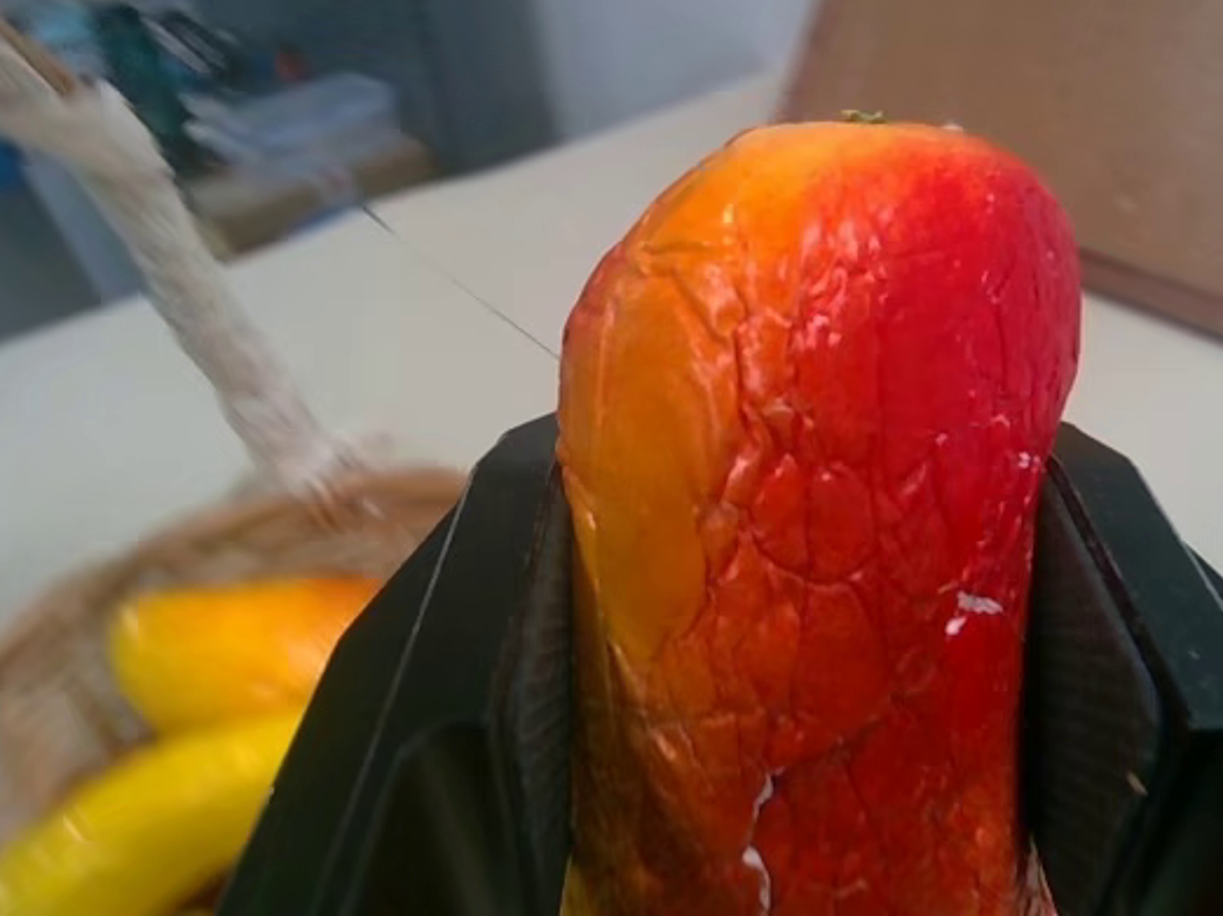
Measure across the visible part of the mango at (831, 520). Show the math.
Actual size ≈ 3.4 cm
Edge pixels: (575, 520), (1032, 520)
Size in the image = 1032 − 575 = 457 px
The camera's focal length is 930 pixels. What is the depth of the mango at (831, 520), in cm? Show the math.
Distance from the camera = focal length × actual size / size in the image = 930 × 3.4 / 457 = 6.9 cm
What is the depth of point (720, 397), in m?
0.064
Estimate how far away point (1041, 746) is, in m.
0.069
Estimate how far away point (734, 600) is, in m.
0.064
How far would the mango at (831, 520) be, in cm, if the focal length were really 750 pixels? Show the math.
Distance from the camera = focal length × actual size / size in the image = 750 × 3.4 / 457 = 5.6 cm
